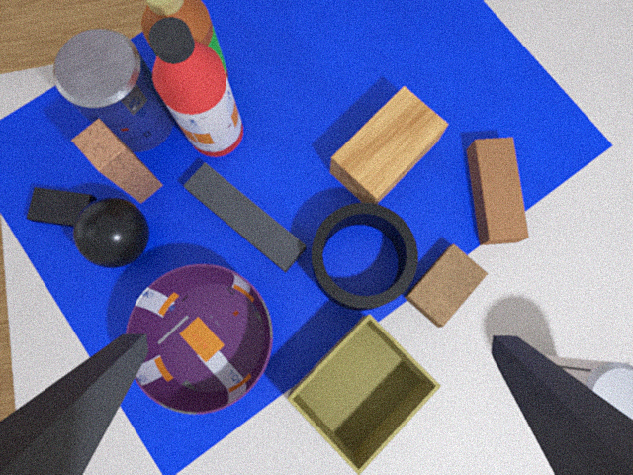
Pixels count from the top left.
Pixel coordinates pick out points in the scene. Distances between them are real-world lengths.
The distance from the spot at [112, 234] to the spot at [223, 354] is 151 millimeters.
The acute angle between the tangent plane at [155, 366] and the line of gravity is 20°.
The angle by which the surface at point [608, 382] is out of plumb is 90°.
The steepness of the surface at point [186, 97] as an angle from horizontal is 64°.
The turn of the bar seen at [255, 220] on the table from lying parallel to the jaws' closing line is 40°.
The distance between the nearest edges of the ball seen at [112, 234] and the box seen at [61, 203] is 10 millimeters.
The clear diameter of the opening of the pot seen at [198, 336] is 123 millimeters.
